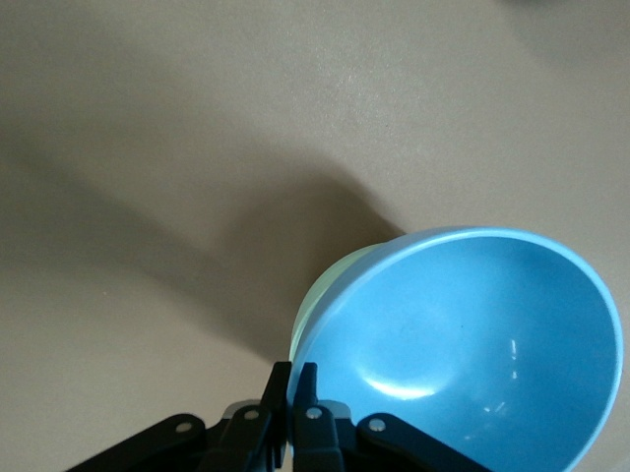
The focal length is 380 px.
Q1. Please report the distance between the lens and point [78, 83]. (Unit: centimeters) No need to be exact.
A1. 19 centimeters.

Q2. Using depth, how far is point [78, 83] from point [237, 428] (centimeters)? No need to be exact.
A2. 18 centimeters.

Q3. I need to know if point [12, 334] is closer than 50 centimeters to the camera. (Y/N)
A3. Y.

